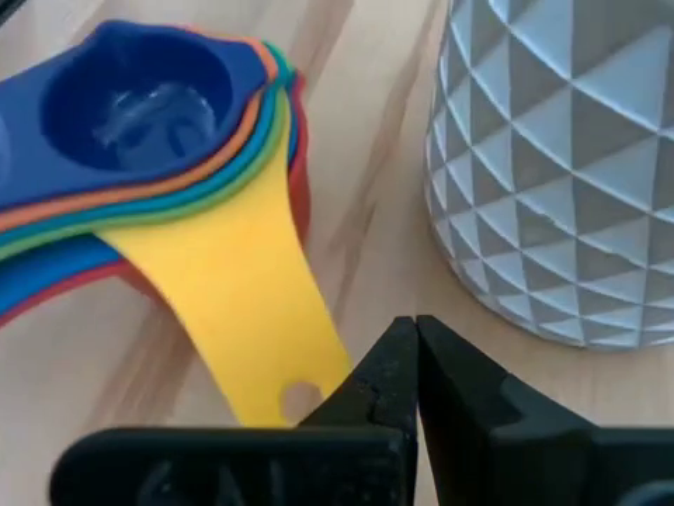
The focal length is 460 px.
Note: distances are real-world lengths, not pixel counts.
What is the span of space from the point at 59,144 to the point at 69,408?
9.3 cm

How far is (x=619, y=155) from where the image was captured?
0.081 metres

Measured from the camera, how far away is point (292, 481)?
36 mm

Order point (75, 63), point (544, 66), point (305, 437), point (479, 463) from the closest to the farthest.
1. point (305, 437)
2. point (479, 463)
3. point (544, 66)
4. point (75, 63)

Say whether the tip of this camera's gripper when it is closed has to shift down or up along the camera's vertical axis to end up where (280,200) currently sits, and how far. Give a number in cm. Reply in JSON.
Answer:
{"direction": "up", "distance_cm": 3.3}

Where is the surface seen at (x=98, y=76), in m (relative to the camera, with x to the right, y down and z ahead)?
(-0.071, -0.053, 0.139)

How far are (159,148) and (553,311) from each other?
0.128m

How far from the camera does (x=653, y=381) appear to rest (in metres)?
0.152

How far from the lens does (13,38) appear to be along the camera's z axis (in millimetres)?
260

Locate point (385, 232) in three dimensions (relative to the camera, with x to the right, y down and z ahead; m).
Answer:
(0.020, -0.008, 0.188)

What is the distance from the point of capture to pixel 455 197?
136mm

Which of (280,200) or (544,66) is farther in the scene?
(280,200)

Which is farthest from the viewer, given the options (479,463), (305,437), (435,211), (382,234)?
(382,234)

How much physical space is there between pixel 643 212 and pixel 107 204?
0.404ft

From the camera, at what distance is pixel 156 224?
0.392 feet

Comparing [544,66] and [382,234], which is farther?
[382,234]

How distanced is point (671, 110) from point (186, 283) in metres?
0.107

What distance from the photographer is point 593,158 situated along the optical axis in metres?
0.085

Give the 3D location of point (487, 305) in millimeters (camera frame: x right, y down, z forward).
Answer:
(55, 19, 162)

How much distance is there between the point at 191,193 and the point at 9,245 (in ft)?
0.148

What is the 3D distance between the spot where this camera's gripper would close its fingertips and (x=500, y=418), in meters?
0.050

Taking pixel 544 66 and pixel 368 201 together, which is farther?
pixel 368 201

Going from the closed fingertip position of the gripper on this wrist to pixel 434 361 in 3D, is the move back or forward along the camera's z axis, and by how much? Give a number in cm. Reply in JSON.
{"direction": "back", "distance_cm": 2.8}

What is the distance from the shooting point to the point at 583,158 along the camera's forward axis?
0.284 feet

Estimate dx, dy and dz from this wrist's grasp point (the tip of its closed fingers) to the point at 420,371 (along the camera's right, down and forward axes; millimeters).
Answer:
(-2, 4, -23)

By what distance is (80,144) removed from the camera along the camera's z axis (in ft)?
0.431

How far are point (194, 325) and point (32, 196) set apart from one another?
2.01 inches
